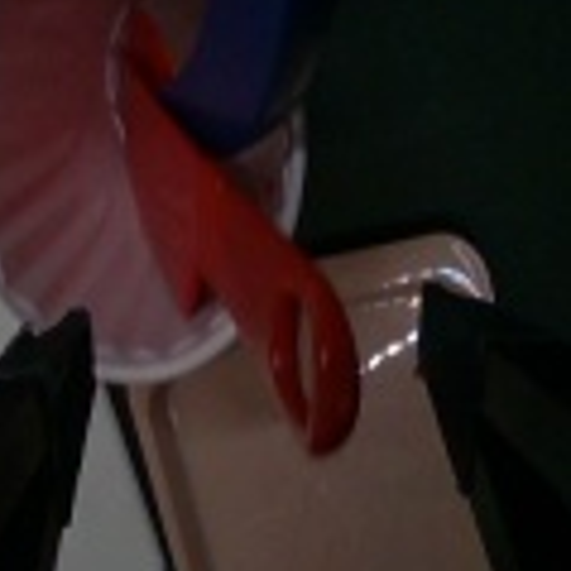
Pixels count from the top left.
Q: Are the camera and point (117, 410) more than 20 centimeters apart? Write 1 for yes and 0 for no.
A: 1
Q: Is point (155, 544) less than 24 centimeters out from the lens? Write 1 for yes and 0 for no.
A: 0
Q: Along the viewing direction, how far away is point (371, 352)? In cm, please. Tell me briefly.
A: By my estimate, point (371, 352) is 31.2 centimeters from the camera.
